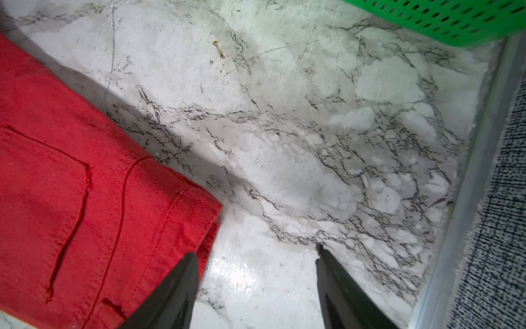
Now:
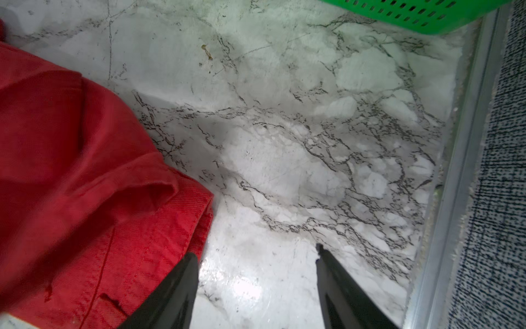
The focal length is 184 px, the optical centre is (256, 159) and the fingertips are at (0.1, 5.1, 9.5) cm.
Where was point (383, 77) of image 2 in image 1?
[404, 89]
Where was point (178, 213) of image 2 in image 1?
[185, 224]
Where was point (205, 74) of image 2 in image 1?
[216, 73]
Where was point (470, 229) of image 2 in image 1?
[475, 246]
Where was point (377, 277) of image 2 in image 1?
[383, 293]
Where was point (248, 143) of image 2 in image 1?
[259, 150]
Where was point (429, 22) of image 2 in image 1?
[459, 35]
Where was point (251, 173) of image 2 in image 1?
[261, 181]
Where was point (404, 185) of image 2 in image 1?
[418, 202]
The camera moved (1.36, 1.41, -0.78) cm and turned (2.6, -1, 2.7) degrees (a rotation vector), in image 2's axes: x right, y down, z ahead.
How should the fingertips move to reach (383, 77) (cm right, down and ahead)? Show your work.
Same point in image 1: (404, 89)
Lens distortion: small
With the camera's turn undone = (404, 89) rotated by (-2.6, 1, -2.7) degrees = (403, 91)
Shift in x = 403 - 383 = 20 px
Pixels from centre = 403 - 256 = 147 px
Depth = (focal length * move right - pixels from centre * move ahead) / shift = (184 * 1.36 - 147 * (-0.78)) / 20 = (250.24 - (-114.66)) / 20 = 364.9 / 20 = 18.2 cm
Right of the camera ≈ 12.6 cm
Down from the camera ≈ -7.6 cm
Offset = (right, down, depth) - fingertips = (12.6, -7.6, 18.2) - (0.1, 5.1, 9.5) = (12.5, -12.7, 8.7) cm
If I closed now, would that point be between the fingertips? no
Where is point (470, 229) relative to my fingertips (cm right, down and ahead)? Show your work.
Same point in image 1: (475, 246)
Lens distortion: small
With the camera's turn undone = (475, 246) rotated by (-2.6, 1, -2.7) degrees = (492, 247)
Shift in x = 492 - 470 = 22 px
Pixels from centre = 492 - 256 = 236 px
Depth = (focal length * move right - pixels from centre * move ahead) / shift = (184 * 1.36 - 236 * (-0.78)) / 22 = (250.24 - (-184.08)) / 22 = 434.32 / 22 = 19.7 cm
Right of the camera ≈ 23.0 cm
Down from the camera ≈ 7.0 cm
Offset = (right, down, depth) - fingertips = (23.0, 7.0, 19.7) - (0.1, 5.1, 9.5) = (22.9, 1.9, 10.2) cm
If I closed now, would that point be between the fingertips? no
